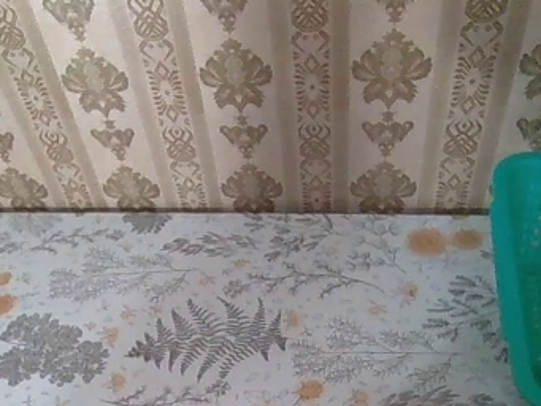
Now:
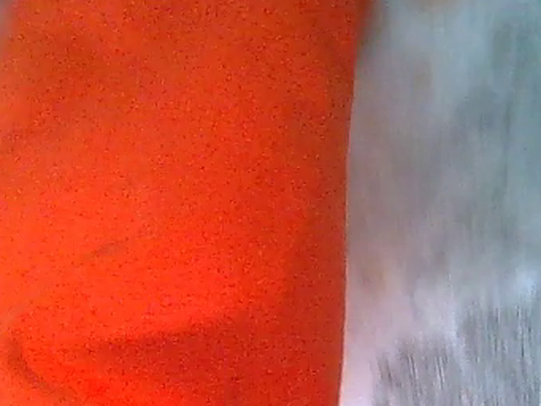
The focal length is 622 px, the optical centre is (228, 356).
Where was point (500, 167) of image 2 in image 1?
[447, 360]
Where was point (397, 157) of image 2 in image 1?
[388, 336]
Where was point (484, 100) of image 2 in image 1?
[444, 320]
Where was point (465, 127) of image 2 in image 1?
[431, 332]
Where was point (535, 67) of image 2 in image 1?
[475, 311]
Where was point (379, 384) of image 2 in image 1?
out of view
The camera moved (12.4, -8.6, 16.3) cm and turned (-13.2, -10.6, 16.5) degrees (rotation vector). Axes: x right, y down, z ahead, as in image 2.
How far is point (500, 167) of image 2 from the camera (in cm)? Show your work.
Same point in image 1: (447, 360)
Lens distortion: small
With the camera's turn undone = (447, 360) rotated by (13.2, 10.6, -16.5) degrees = (567, 120)
Disparity in x = 567 - 500 = 67 px
Pixels from centre = 567 - 228 = 339 px
Depth = (focal length * move right - pixels from centre * move ahead) / disparity = (622 * 12.4 - 339 * 16.3) / 67 = (7712.8 - 5525.7) / 67 = 2187.1 / 67 = 32.6 cm
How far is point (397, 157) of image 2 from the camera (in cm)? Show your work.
Same point in image 1: (388, 336)
Lens distortion: small
With the camera's turn undone = (388, 336) rotated by (13.2, 10.6, -16.5) degrees = (492, 115)
Disparity in x = 492 - 397 = 95 px
Pixels from centre = 492 - 228 = 264 px
Depth = (focal length * move right - pixels from centre * move ahead) / disparity = (622 * 12.4 - 264 * 16.3) / 95 = (7712.8 - 4303.2) / 95 = 3409.6 / 95 = 35.9 cm
